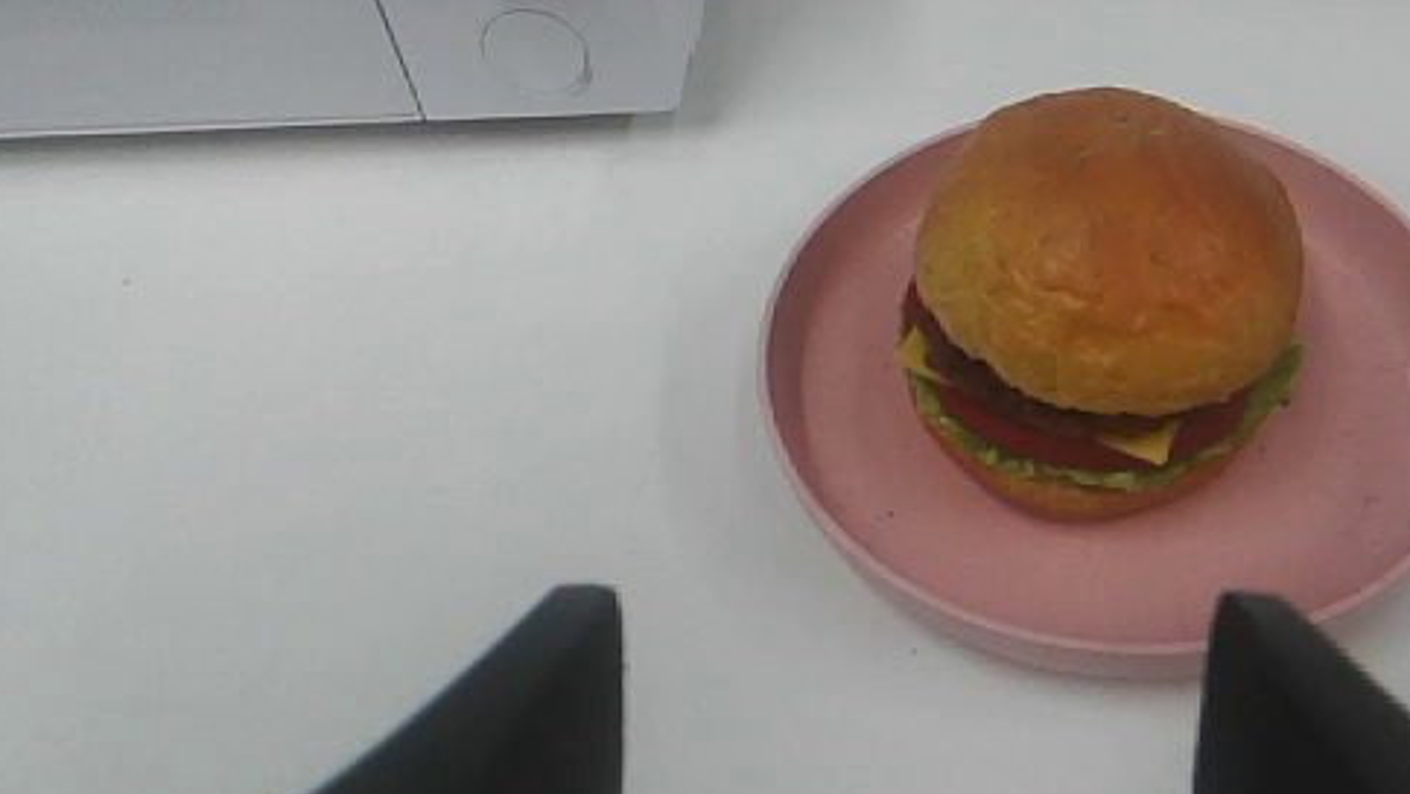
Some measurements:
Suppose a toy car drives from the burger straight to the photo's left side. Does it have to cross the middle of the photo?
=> yes
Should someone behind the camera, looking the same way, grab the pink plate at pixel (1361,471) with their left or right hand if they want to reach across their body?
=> left
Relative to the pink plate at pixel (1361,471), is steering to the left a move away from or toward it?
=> away from
